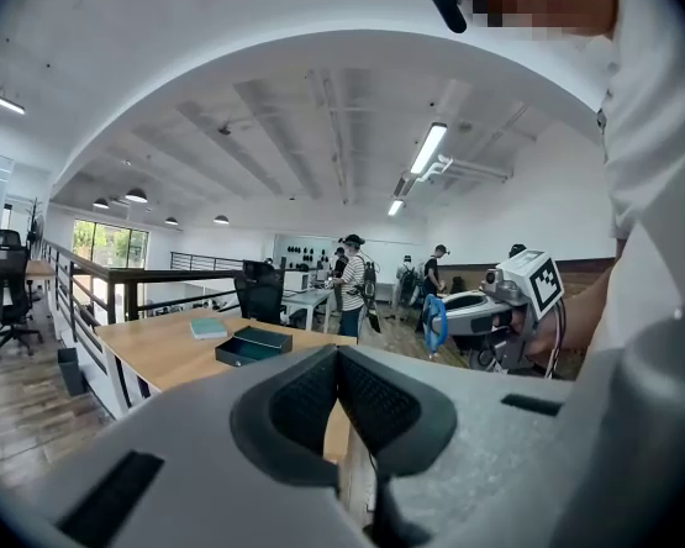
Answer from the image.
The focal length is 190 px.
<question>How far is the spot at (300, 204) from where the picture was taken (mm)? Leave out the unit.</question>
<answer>5856</answer>
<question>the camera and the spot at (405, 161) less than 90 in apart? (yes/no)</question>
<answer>No</answer>
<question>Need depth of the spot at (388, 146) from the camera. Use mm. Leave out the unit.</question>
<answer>3040</answer>
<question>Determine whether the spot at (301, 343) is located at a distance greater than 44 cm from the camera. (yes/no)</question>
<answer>Yes</answer>
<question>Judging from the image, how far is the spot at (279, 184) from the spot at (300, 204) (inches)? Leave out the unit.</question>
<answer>37.7</answer>
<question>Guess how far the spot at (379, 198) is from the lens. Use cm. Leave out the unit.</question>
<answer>572.9</answer>
